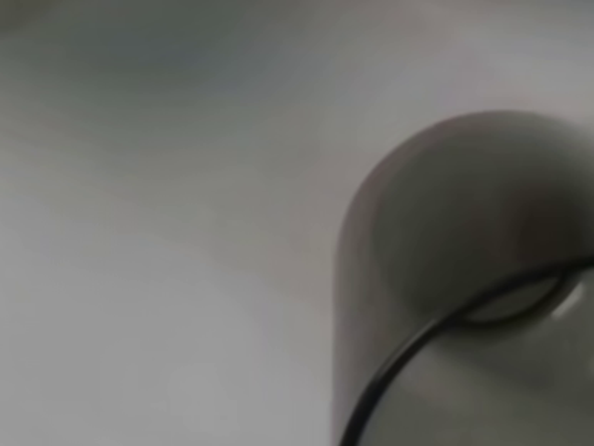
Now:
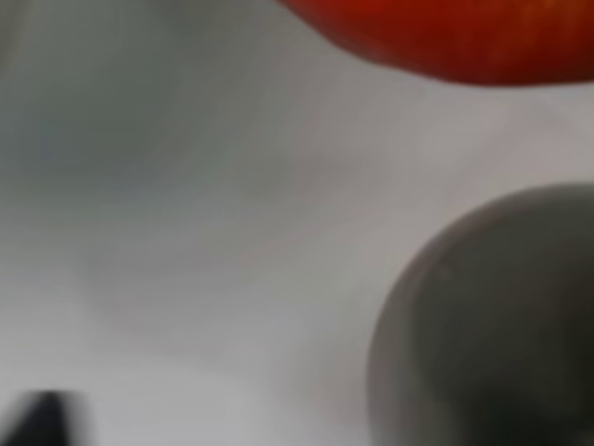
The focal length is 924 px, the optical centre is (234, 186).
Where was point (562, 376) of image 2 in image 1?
[512, 268]
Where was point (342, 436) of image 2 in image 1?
[333, 307]
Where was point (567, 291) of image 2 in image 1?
[519, 197]
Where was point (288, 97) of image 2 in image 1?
[312, 23]
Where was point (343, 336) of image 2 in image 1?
[340, 223]
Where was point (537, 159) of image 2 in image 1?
[502, 86]
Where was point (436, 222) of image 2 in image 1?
[420, 133]
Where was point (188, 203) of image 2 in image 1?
[226, 104]
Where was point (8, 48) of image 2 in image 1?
out of view
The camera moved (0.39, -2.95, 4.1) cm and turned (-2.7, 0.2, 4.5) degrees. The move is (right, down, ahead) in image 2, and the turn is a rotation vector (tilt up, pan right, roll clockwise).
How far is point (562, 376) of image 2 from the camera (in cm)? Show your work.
Match in image 1: (512, 268)
Lens distortion: small
Corrected for the turn = (512, 268) rotated by (2.7, -0.2, -4.5) degrees = (512, 202)
Shift in y = 202 - 376 = -174 px
Pixels from centre = 202 - 186 = 16 px
Depth = (focal length * move down - pixels from centre * move ahead) / shift = (924 * (-2.95) - 16 * 4.1) / (-174) = (-2725.8 - 65.6) / (-174) = -2791.4 / (-174) = 16.0 cm
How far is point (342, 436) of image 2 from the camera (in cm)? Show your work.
Match in image 1: (333, 307)
Lens distortion: small
Corrected for the turn = (333, 307) rotated by (2.7, -0.2, -4.5) degrees = (337, 255)
Shift in y = 255 - 436 = -181 px
Pixels from centre = 255 - 186 = 69 px
Depth = (focal length * move down - pixels from centre * move ahead) / shift = (924 * (-2.95) - 69 * 4.1) / (-181) = (-2725.8 - 282.9) / (-181) = -3008.7 / (-181) = 16.6 cm
